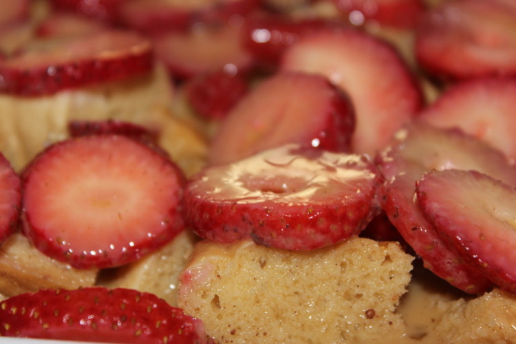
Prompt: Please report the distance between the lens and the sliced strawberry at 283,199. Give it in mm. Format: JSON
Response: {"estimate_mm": 157}

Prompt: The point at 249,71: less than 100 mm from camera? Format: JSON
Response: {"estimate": false}

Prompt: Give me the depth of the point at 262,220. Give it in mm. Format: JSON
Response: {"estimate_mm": 155}

